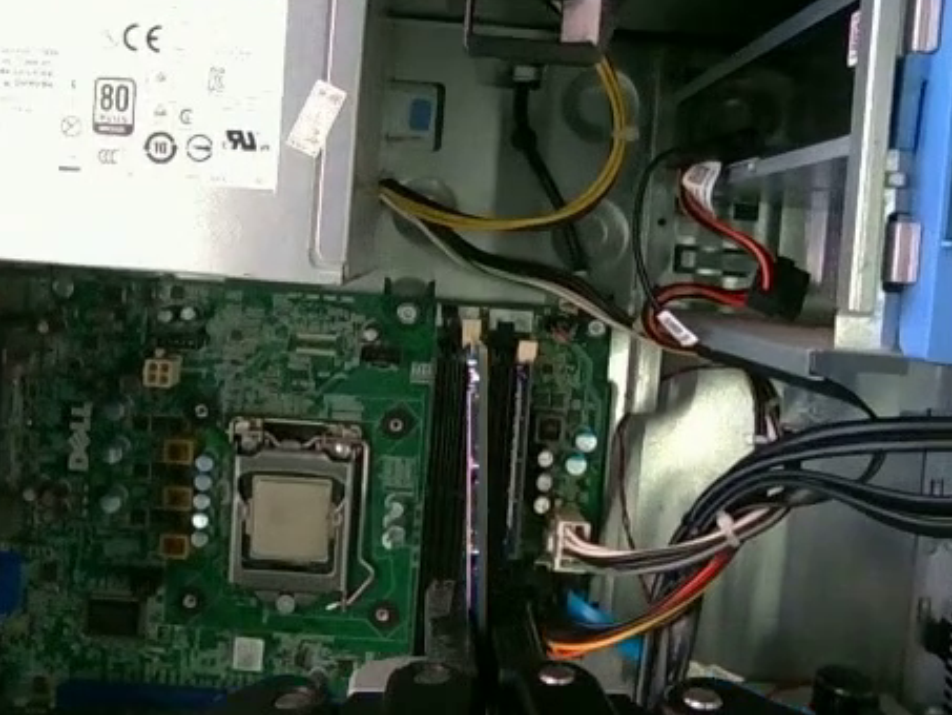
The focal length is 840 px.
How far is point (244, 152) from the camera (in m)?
0.175
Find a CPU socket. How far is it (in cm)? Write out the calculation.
Pixel: (299, 470)
Edges: (289, 591), (299, 421)
Span in the image = √((299 − 289)² + (591 − 421)²) = 170 px
Physical span ≈ 6.5 cm
Distance = focal length × physical span ÷ span in the image = 840 × 6.5 ÷ 170 = 32.1 cm
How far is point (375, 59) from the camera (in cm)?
20.6
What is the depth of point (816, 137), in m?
0.207
